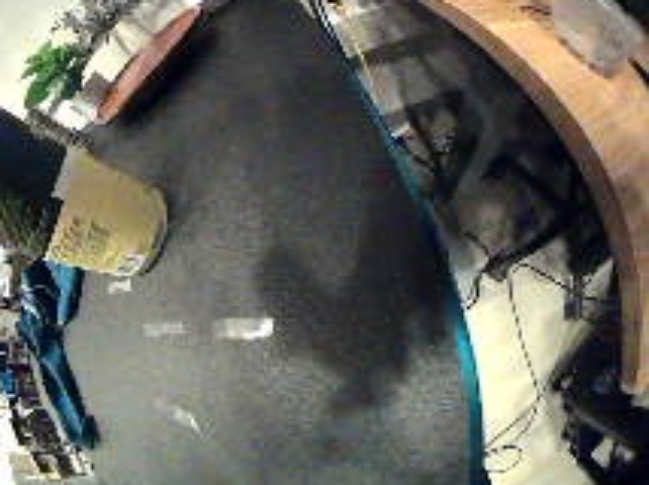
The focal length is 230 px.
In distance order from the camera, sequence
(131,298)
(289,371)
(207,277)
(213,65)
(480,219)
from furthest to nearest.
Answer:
1. (480,219)
2. (213,65)
3. (131,298)
4. (207,277)
5. (289,371)

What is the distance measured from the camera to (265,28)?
0.605 ft

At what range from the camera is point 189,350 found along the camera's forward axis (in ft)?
0.411

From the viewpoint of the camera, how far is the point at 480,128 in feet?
1.039

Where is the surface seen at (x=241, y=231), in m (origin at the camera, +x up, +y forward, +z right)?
(0.006, 0.132, -0.050)

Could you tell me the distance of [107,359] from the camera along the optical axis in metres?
0.152

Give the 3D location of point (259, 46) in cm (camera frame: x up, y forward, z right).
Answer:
(20.2, 17.7, -6.3)

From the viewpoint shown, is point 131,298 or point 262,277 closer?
point 262,277

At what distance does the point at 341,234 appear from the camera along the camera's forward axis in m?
0.113

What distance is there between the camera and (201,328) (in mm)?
126

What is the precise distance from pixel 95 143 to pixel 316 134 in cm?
51.1

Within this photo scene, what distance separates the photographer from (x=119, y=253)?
0.391ft

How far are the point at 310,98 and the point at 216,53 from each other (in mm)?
195

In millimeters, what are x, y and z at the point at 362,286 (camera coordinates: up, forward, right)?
(-20, 105, 18)

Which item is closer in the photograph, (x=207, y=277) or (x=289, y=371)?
(x=289, y=371)

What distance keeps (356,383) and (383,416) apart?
2.1 cm

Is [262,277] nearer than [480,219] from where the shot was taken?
Yes

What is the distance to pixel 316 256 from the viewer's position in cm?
11.5

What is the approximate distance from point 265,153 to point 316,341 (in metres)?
0.117

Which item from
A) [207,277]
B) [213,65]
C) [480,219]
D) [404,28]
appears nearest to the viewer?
[207,277]

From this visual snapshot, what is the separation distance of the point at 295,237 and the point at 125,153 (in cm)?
29.0

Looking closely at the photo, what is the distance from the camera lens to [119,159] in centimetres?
22.1

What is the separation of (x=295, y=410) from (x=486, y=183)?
986 millimetres
